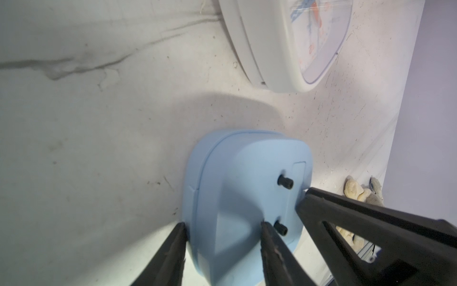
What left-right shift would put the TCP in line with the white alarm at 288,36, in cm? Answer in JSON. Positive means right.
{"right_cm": 3.1}

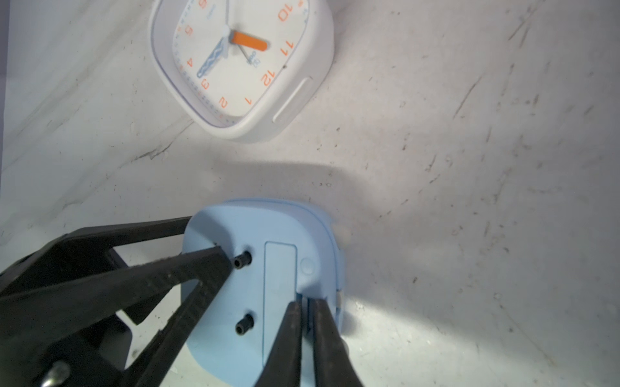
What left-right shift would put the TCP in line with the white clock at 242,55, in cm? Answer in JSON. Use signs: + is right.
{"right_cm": -3.6}

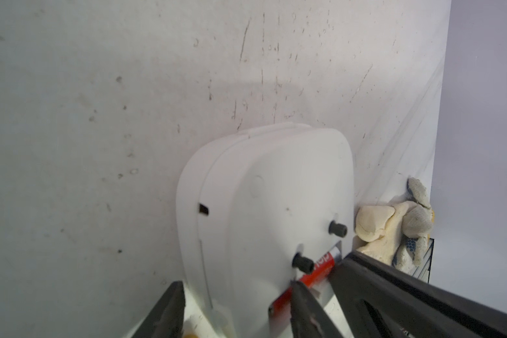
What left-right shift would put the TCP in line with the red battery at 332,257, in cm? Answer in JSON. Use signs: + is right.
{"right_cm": 4.9}

